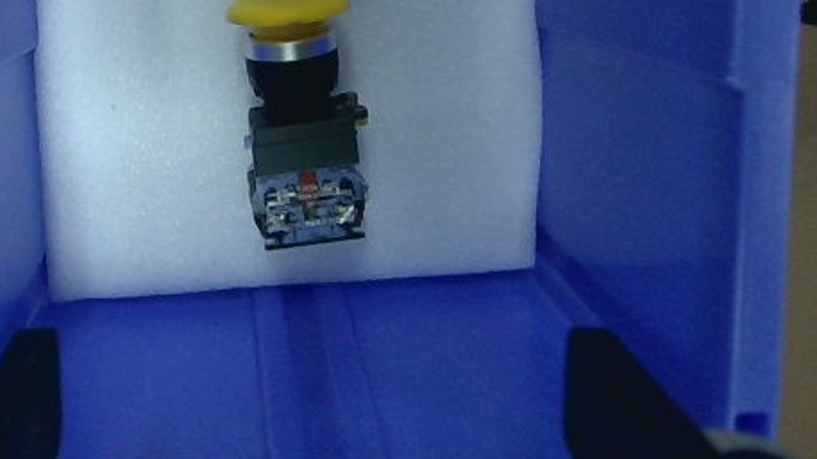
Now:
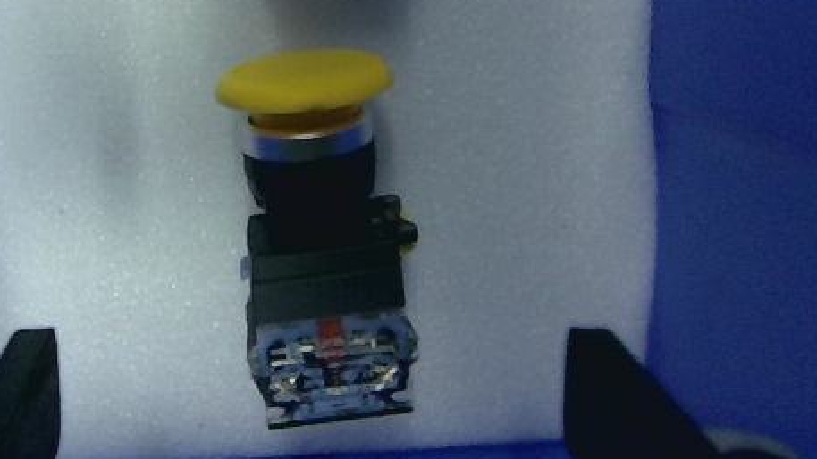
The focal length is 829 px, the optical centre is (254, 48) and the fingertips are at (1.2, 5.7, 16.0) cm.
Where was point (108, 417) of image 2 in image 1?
[147, 257]
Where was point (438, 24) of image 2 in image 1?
out of view
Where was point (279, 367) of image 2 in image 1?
[272, 206]
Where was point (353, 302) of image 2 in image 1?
[323, 160]
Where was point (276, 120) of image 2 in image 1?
[268, 32]
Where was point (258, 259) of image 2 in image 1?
[257, 131]
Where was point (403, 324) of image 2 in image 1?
[357, 176]
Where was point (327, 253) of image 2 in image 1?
[305, 125]
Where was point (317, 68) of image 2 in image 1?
out of view
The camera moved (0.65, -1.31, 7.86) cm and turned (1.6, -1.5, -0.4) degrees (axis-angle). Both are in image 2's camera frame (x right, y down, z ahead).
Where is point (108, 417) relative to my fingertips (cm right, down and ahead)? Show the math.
Same point in image 1: (147, 257)
Lens distortion: small
Without the rotation = (147, 257) rotated by (-1.6, 1.5, 0.4) degrees = (167, 280)
Shift in y = 280 - 417 = -137 px
Pixels from centre = 280 - 48 = 232 px
Depth = (focal length · move down - pixels from centre · move ahead) / shift = (829 · (-1.31) - 232 · 7.86) / (-137) = (-1085.99 - 1823.52) / (-137) = -2909.51 / (-137) = 21.2 cm
Right of the camera = (x - centre x) · depth / focal length = (108 - 254) · 21.2 / 829 = -3.7 cm
Down from the camera = (y - centre y) · depth / focal length = (417 - 48) · 21.2 / 829 = 9.4 cm
Offset = (right, down, depth) - fingertips = (-3.7, 9.4, 21.2) - (1.2, 5.7, 16.0) = (-4.9, 3.7, 5.2) cm
Between the fingers? no
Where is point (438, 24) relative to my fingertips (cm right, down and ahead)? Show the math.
Same point in image 1: out of view, so can't triangulate
Estimated depth ≈ 20.5 cm
Right of the camera = (x - centre x) · depth / focal length = (438 - 254) · 20.5 / 829 = 4.6 cm
Down from the camera = (y - centre y) · depth / focal length = (24 - 48) · 20.5 / 829 = -0.6 cm
Offset = (right, down, depth) - fingertips = (4.6, -0.6, 20.5) - (1.2, 5.7, 16.0) = (3.4, -6.3, 4.5) cm
Between the fingers? no
